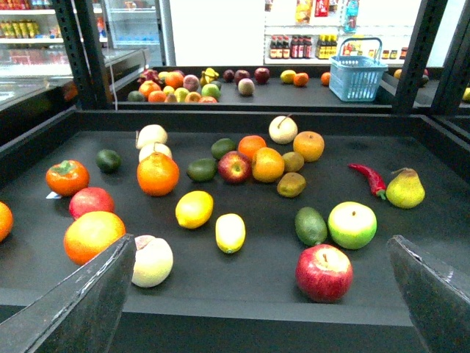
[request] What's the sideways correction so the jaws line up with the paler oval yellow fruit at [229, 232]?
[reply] left: 1.9 cm
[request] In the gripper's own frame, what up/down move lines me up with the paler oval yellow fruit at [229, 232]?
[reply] down: 27.9 cm
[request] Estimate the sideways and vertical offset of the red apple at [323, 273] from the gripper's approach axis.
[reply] right: 11.7 cm / down: 25.3 cm
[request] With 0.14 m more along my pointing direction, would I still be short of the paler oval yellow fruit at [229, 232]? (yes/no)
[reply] yes
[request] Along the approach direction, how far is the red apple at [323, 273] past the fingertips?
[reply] 21.8 cm
